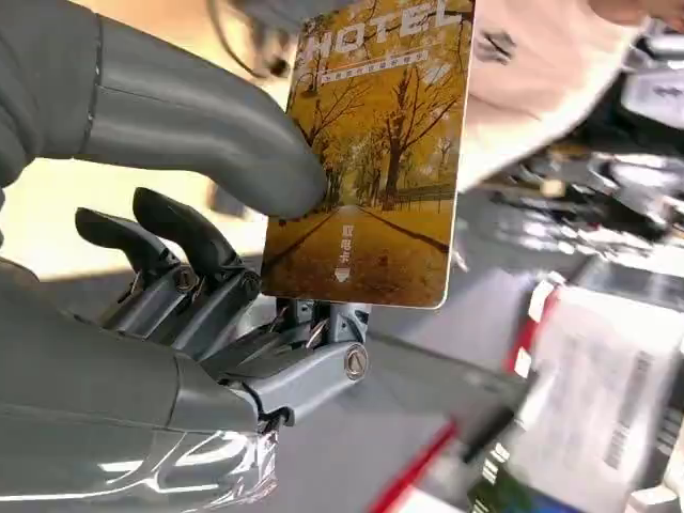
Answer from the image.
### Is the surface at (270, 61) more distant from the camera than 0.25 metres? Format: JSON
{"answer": true}

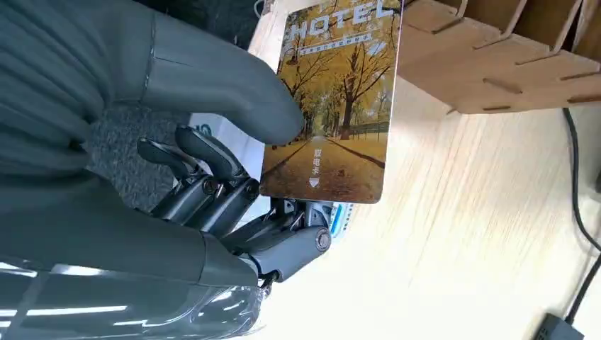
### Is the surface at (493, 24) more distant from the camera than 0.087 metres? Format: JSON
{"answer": true}

